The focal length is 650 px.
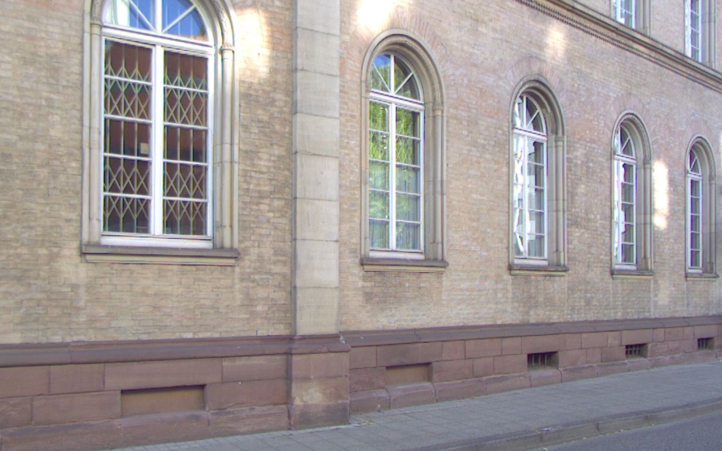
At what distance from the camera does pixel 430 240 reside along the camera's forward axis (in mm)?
8879

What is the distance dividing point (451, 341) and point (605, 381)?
2.88 m

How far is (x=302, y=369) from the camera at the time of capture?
22.1ft

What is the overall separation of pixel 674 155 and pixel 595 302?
423 cm

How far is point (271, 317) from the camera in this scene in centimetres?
677

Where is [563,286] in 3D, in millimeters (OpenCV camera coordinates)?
(3321, 997, 11036)

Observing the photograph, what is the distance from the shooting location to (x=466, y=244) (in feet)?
30.5

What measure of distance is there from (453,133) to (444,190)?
0.83 m

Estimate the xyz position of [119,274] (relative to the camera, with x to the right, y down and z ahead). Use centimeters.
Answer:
(-228, 44, 592)

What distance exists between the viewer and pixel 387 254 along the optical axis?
8229mm

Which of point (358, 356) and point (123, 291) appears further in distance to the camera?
point (358, 356)

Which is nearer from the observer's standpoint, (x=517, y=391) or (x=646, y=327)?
(x=517, y=391)

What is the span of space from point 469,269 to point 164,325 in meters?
4.72

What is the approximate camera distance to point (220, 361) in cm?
632

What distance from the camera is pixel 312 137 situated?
7.11m

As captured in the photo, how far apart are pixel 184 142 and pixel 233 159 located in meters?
2.05

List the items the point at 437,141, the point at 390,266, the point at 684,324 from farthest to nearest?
1. the point at 684,324
2. the point at 437,141
3. the point at 390,266

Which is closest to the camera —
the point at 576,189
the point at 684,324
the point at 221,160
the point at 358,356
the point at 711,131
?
the point at 221,160

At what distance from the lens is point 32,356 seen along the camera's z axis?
5340 mm

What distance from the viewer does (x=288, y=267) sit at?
6.90m

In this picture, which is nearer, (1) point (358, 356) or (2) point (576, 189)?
(1) point (358, 356)

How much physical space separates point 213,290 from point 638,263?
9.39 metres

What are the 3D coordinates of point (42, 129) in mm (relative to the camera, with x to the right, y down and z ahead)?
(-2851, -828, 5621)
